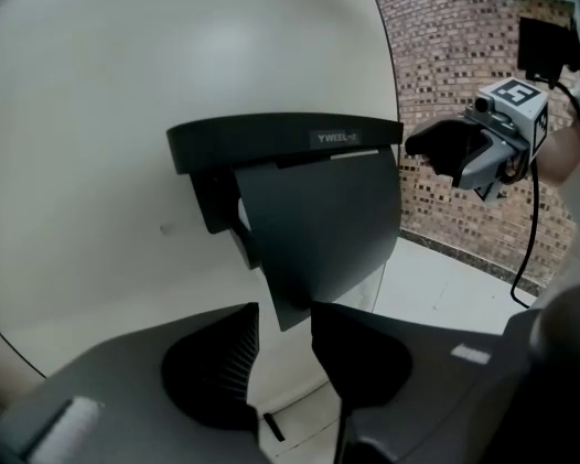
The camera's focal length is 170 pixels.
### Calculate the distance from the surface at (384, 212) to the surface at (382, 144).
5.4 cm

### What's the camera depth reading for the surface at (382, 144)?
11.4 cm

### Depth of the surface at (384, 212) minus depth of the surface at (328, 224)?
2.1 cm

### Between the surface at (224, 312) and the surface at (389, 106), which is further from where the shot was taken?
The surface at (389, 106)

### Depth comparison between the surface at (251, 81) and the surface at (244, 353): which is farther?
The surface at (251, 81)

### How much is the distance from the surface at (389, 106) to the surface at (251, 81)?
28.0 cm

### how far between the surface at (244, 353) and the surface at (328, 224)
8.9 cm

